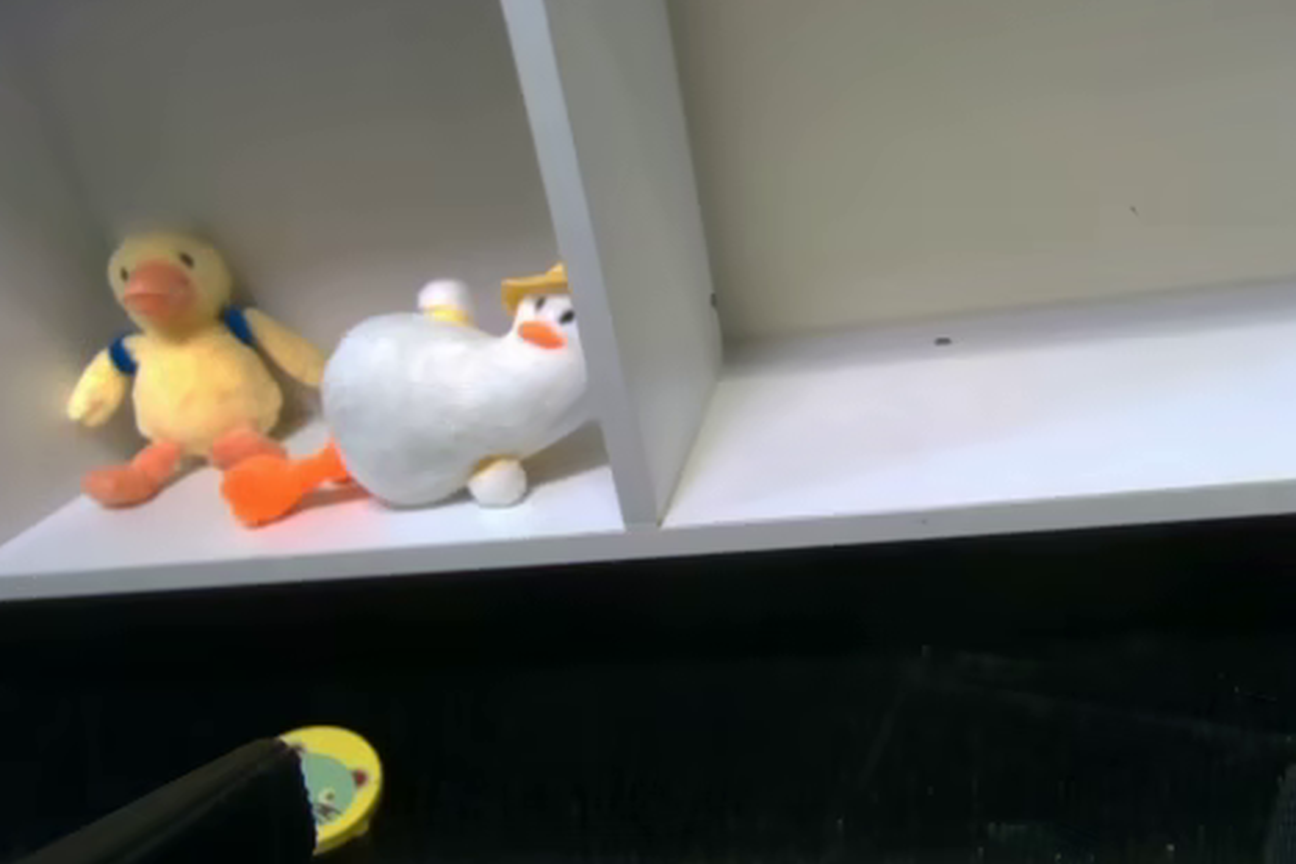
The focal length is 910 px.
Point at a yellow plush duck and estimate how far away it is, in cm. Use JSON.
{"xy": [206, 394], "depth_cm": 42.5}
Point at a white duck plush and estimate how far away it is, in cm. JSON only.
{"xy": [452, 400], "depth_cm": 34.2}
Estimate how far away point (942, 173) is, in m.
0.453
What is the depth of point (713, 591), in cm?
43.8
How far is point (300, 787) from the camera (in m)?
0.087
